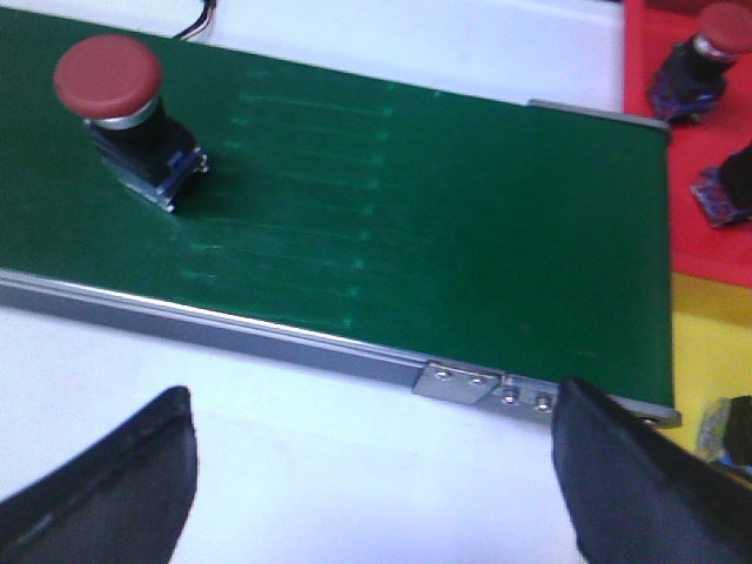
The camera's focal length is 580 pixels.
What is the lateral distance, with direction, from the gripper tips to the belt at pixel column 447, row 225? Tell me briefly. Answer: Around 3.2 centimeters to the right.
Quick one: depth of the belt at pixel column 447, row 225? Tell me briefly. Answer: Somewhere near 28.3 centimeters.
